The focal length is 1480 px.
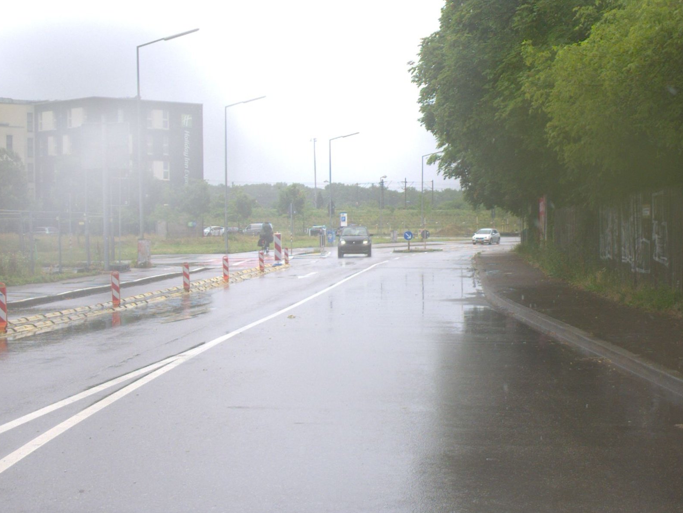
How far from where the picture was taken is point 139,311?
2934 cm

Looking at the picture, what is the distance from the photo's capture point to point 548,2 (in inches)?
1015

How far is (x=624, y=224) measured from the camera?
3260 cm

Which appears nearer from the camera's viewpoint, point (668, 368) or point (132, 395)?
point (132, 395)

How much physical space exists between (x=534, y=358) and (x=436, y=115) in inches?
1230

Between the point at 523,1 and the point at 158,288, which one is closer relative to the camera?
the point at 523,1

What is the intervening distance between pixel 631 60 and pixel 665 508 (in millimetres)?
7596

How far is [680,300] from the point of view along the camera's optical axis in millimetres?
23375

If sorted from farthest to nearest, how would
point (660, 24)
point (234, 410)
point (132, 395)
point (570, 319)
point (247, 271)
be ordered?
1. point (247, 271)
2. point (570, 319)
3. point (660, 24)
4. point (132, 395)
5. point (234, 410)

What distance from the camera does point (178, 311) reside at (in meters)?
33.5

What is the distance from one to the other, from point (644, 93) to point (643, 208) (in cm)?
1402

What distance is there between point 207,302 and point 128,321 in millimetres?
7400

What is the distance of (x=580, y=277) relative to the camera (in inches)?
1398

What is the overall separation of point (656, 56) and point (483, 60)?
10.4m

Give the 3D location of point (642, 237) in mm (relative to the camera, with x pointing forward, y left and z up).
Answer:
(29181, -5958, 371)

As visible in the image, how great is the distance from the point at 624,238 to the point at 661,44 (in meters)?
19.1

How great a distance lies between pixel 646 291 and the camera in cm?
2605

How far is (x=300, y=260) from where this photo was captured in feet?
180

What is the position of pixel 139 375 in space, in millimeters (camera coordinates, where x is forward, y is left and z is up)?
(14962, 2033, -1186)

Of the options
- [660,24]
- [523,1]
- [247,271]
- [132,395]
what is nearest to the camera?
[132,395]

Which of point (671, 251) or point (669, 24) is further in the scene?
point (671, 251)

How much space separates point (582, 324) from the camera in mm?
21458

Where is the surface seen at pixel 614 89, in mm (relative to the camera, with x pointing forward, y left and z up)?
(16094, -2972, 1804)
